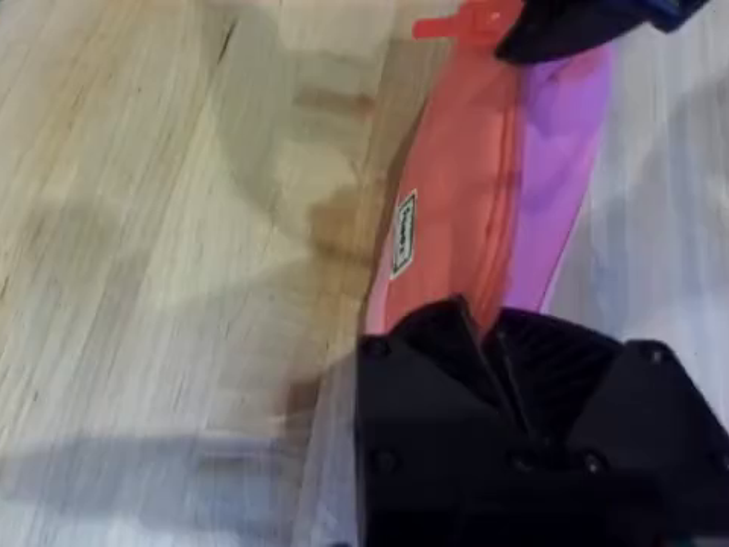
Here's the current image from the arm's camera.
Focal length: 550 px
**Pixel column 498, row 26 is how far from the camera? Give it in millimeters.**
around 215 millimeters

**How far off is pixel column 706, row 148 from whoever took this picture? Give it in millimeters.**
around 370 millimeters

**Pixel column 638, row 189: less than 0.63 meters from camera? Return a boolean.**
true

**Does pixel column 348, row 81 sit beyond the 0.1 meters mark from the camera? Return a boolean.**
true

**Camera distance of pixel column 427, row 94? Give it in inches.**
around 13.1 inches

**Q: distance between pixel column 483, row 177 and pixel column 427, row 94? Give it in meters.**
around 0.146 meters

